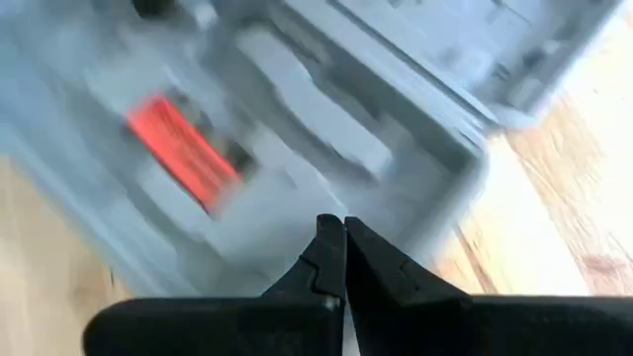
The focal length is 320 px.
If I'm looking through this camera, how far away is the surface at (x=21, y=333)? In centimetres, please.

12.0 centimetres.

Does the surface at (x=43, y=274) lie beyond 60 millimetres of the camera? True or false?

True.

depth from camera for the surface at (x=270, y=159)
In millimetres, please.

131 millimetres.

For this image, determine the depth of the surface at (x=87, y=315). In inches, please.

4.9 inches.

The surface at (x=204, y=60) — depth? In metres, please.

0.147 metres.

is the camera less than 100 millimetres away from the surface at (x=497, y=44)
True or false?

False.

